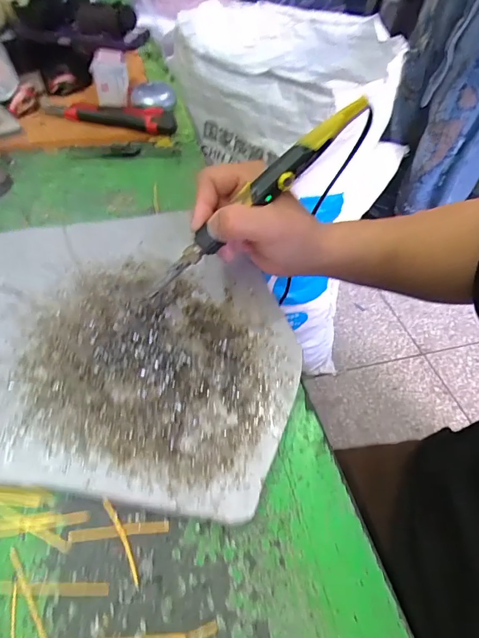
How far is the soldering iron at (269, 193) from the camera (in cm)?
27.4
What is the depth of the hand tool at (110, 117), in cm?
50.5
